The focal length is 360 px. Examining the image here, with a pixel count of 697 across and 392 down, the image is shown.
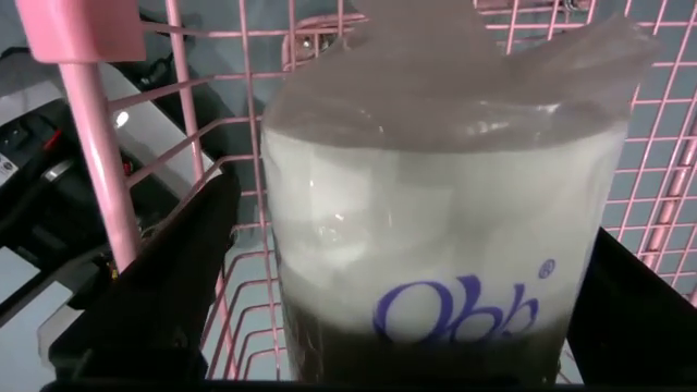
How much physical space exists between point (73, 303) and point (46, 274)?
0.501 feet

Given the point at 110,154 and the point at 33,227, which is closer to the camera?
the point at 110,154

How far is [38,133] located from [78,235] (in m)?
0.19

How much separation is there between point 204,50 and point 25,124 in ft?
1.03

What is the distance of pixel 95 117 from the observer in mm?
89

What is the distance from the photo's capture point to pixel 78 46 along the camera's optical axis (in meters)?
0.08

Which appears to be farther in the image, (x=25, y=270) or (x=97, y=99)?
(x=25, y=270)

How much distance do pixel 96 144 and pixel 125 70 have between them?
0.58 metres

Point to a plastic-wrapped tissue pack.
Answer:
(437,186)

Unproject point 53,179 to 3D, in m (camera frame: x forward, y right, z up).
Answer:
(0.613, -0.505, 0.031)

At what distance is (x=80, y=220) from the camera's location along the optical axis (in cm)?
64.8

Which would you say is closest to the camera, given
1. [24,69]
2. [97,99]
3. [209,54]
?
[97,99]

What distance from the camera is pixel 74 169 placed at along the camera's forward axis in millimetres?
612

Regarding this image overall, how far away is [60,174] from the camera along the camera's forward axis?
0.61 metres

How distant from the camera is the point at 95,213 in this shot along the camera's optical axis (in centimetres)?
64.5

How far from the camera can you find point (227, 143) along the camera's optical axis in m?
0.73

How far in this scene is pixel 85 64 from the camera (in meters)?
0.08

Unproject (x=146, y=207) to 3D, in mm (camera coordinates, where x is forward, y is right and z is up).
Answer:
(643, -360, -19)
